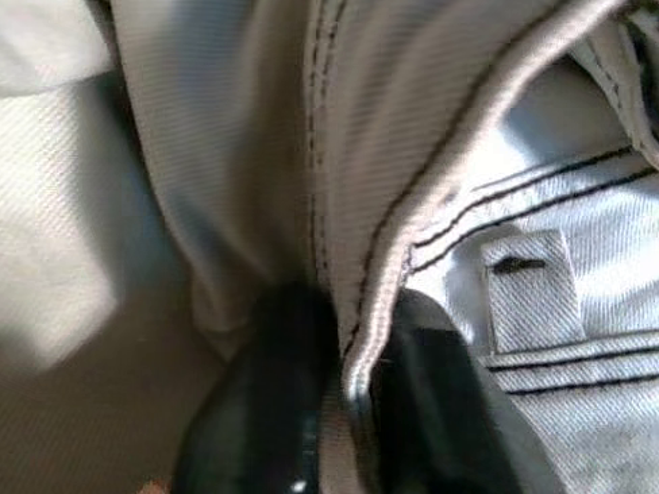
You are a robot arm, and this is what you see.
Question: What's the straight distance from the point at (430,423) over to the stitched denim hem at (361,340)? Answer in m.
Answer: 0.013

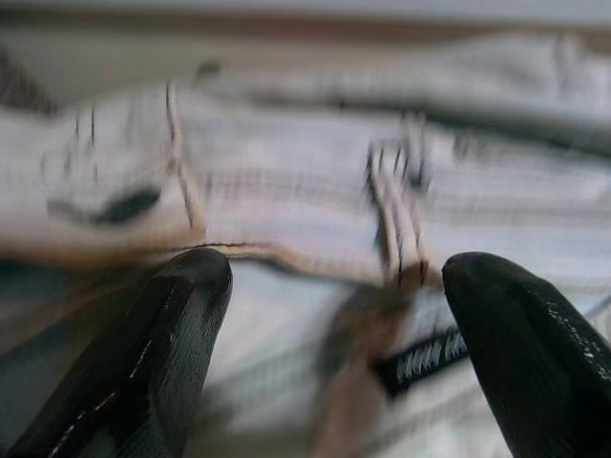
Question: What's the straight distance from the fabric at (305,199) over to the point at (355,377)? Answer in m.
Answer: 0.054

